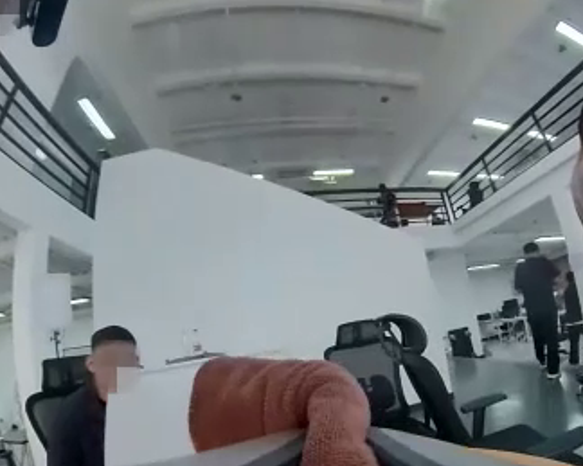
Q1. How far is the spot at pixel column 475, row 121 from where the picture was taken (m)? Just the number.
A1. 4.22

Q2. How far is the spot at pixel column 319, row 117 from where the picture was taken (m)? Just the number.
A2. 5.08

Q3. How far is the spot at pixel column 263, row 146 from where the picture was taken (m)? Just the number.
A3. 5.57

